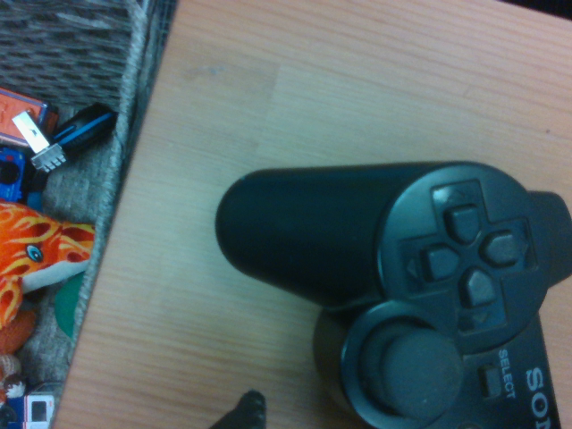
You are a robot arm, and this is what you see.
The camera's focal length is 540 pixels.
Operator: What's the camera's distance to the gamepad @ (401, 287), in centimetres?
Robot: 12.5
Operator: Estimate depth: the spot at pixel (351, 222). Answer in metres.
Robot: 0.131
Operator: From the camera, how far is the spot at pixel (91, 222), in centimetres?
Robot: 62.5
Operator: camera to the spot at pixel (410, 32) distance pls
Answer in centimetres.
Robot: 18.2
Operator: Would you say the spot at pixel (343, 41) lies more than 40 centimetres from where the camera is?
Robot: No
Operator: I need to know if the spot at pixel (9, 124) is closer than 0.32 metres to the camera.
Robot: No
